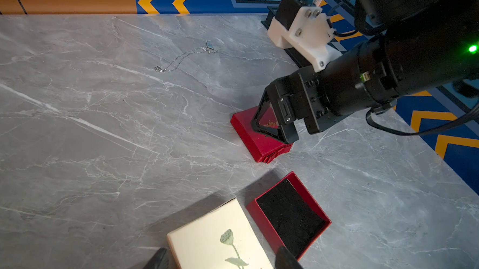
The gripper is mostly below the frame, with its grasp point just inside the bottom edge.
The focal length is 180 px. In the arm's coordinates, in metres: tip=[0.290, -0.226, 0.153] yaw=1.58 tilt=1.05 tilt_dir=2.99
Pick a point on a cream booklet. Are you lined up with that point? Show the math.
Cream booklet: at (224, 265)
Going straight down, the gripper lands at: (196, 264)
Offset right in the picture ≈ 0.029 m
Offset up in the picture ≈ 0.000 m
Picture right, in the arm's axes = (cos(yaw), sin(yaw)) = (cos(1.58), sin(1.58)) = (-0.009, 1.000)
Picture up, in the arm's axes = (-sin(yaw), cos(yaw)) = (-1.000, -0.009)
Move = offset right × picture right + offset up × picture up = 0.029 × (-0.009, 1.000) + 0.000 × (-1.000, -0.009) = (0.000, 0.029) m
Target = tip + move = (0.290, -0.226) + (0.000, 0.029) = (0.290, -0.197) m
Length of the move = √(0.000² + 0.029²) = 0.029 m
Lined up (within 0.02 m)? 0.029 ≥ 0.02, so no
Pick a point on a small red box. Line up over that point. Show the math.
Small red box: at (255, 210)
Going straight down, the gripper lands at: (196, 264)
Offset right in the picture ≈ 0.078 m
Offset up in the picture ≈ 0.061 m
Picture right, in the arm's axes = (cos(yaw), sin(yaw)) = (cos(1.58), sin(1.58)) = (-0.009, 1.000)
Picture up, in the arm's axes = (-sin(yaw), cos(yaw)) = (-1.000, -0.009)
Move = offset right × picture right + offset up × picture up = 0.078 × (-0.009, 1.000) + 0.061 × (-1.000, -0.009) = (-0.062, 0.077) m
Target = tip + move = (0.290, -0.226) + (-0.062, 0.077) = (0.228, -0.149) m
Length of the move = √((-0.062)² + 0.077²) = 0.099 m
Lined up before moving (within 0.02 m)? 0.099 ≥ 0.02, so no
